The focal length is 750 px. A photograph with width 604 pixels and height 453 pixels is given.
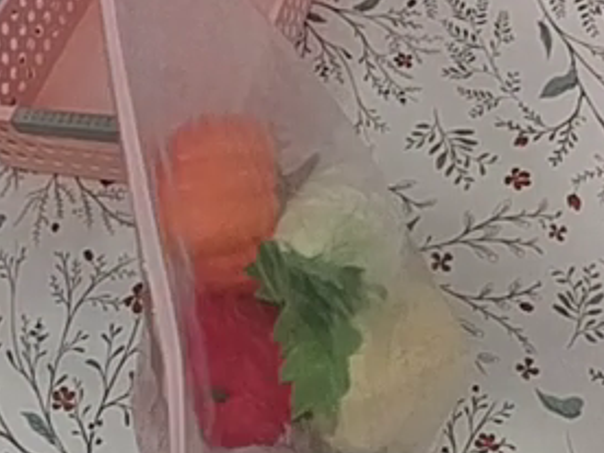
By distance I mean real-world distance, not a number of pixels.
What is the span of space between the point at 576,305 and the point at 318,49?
266 millimetres

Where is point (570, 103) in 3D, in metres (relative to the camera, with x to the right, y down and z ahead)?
(0.186, -0.086, 0.493)

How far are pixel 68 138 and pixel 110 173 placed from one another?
46 mm

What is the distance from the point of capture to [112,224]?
1.580 feet

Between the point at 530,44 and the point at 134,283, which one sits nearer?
the point at 134,283

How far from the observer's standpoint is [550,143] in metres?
0.48

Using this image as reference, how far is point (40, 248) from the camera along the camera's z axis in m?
0.48

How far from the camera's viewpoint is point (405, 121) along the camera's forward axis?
500 millimetres

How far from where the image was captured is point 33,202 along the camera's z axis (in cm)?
49.8

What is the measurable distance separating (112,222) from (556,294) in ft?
0.94

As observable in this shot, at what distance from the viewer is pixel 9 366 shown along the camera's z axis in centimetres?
43.5

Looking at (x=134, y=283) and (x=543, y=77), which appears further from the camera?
(x=543, y=77)

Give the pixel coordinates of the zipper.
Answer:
(160, 237)

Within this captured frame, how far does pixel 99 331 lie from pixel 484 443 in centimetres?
23.5

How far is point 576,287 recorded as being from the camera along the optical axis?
0.42 m

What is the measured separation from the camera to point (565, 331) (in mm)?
407

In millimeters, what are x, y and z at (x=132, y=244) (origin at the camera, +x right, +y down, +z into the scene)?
(-109, 11, 472)
